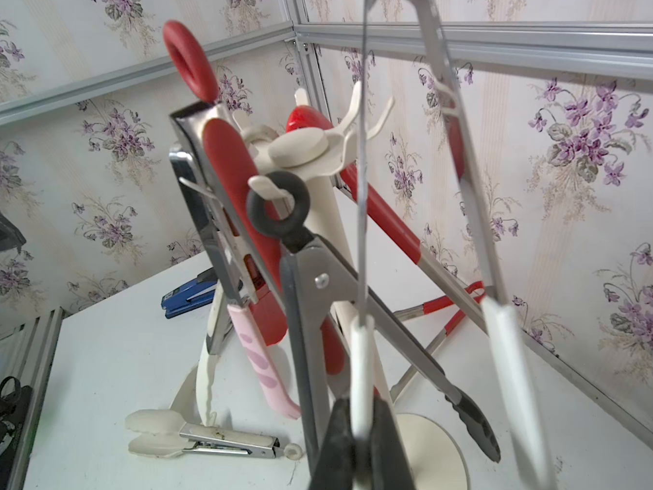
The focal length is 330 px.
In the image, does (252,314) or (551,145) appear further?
(551,145)

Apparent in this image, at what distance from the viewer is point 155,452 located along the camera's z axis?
496 mm

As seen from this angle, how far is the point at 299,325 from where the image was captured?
135mm

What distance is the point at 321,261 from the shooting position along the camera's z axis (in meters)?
0.129

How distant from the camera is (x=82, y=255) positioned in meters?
0.815

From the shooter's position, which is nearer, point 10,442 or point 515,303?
point 515,303

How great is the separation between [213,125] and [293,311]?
0.071 metres

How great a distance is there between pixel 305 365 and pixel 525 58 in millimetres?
338

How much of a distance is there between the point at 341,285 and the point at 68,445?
638 millimetres

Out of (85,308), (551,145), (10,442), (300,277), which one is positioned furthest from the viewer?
(85,308)

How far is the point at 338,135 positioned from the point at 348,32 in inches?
20.59

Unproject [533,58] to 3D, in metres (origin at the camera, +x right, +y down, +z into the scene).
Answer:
(0.200, -0.168, 0.291)

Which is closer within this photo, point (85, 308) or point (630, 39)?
point (630, 39)

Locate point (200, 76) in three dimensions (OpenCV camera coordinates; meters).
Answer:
(-0.039, -0.049, 0.104)

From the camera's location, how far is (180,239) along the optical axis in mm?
889

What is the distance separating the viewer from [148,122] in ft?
2.445

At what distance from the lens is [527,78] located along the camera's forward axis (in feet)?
1.161

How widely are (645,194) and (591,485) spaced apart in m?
0.299

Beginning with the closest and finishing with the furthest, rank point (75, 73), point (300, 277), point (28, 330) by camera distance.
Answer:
1. point (300, 277)
2. point (75, 73)
3. point (28, 330)

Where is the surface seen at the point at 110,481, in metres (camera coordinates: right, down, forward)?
(-0.294, 0.303, 0.496)

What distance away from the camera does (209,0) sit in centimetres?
68.3

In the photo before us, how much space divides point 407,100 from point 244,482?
23.18 inches

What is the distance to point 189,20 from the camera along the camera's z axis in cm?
68.6
